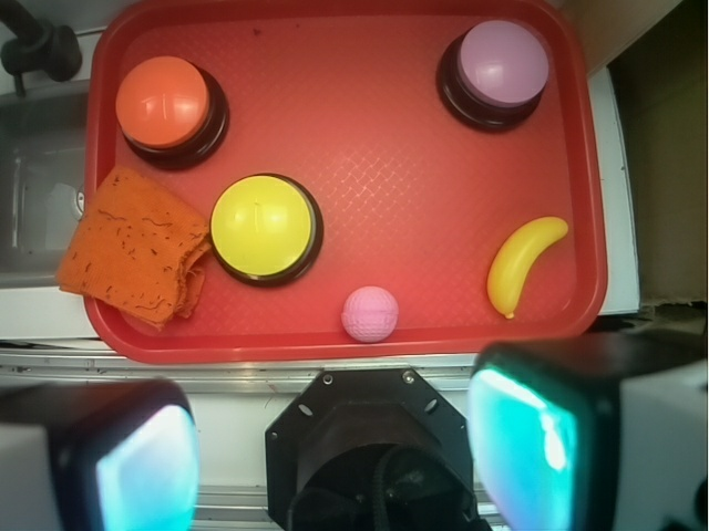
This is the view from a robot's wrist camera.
Query: depth of the orange-topped button located at x=167, y=107
A rough figure will do.
Result: 25 centimetres.
Query: In this picture, how far from the camera is the yellow toy banana located at x=523, y=264? A rough figure will do.
Result: 27 centimetres.
Query: What distance is pixel x=639, y=315 from the camera at? A rough figure will do.
Result: 30 centimetres.
Query: Please determine how far apart the yellow-topped button located at x=264, y=229 and pixel x=390, y=287 are. A rough figure will do.
Result: 11 centimetres.
Query: Under 20 centimetres from the camera, the small pink knitted ball located at x=371, y=315?
Result: No.
Query: The folded orange cloth located at x=136, y=247 — depth? A rough figure will do.
Result: 25 centimetres.
Query: Give me the depth of pixel x=390, y=287. A rough figure will do.
Result: 29 centimetres.
Query: Could you estimate how far the pink button located at x=501, y=66 is from the camera? A rough figure will do.
Result: 26 centimetres.
